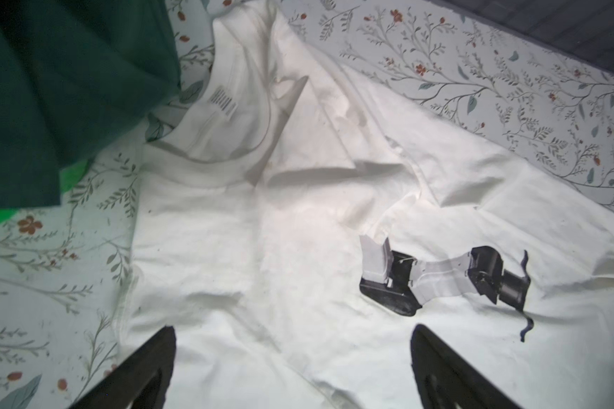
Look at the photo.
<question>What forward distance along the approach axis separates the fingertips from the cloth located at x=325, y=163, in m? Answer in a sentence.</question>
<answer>To be level with the cloth located at x=325, y=163, the gripper must still advance 0.192 m.</answer>
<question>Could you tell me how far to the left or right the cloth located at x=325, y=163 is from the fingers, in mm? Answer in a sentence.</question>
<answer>The horizontal offset in the image from the tool tip to the cloth located at x=325, y=163 is 40 mm to the right.</answer>
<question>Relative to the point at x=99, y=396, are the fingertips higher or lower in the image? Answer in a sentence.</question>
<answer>The fingertips are higher in the image.</answer>
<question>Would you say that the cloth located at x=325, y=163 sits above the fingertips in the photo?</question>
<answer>Yes.</answer>
